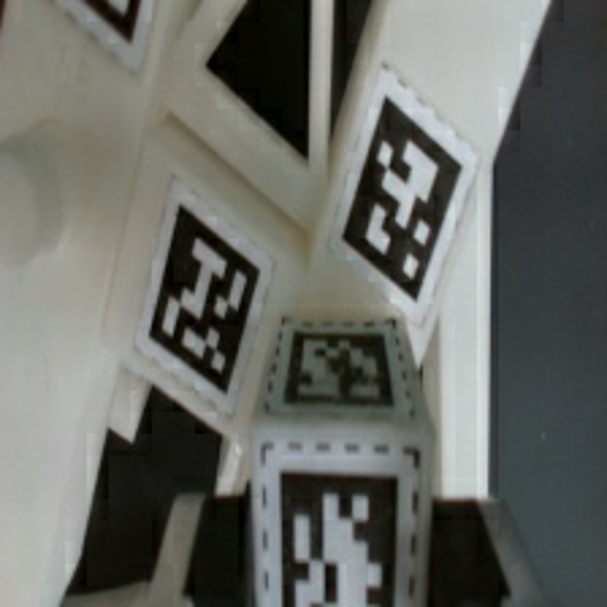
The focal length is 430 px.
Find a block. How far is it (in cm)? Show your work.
Location: (345, 440)
Endpoints: (253, 463), (429, 463)
Apparent size = 429 - 253 = 176 px
Real size ≈ 2.8 cm
Depth = focal length × real size / apparent size = 430 × 2.8 / 176 = 6.8 cm
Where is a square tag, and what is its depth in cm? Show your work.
Location: (410, 180)
Endpoints: (346, 178), (460, 213)
Apparent size = √((460 - 346)² + (213 - 178)²) = 119 px
Real size ≈ 2.7 cm
Depth = focal length × real size / apparent size = 430 × 2.7 / 119 = 9.8 cm
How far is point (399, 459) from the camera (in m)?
0.068
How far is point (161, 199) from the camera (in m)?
0.099
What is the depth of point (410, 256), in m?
0.103
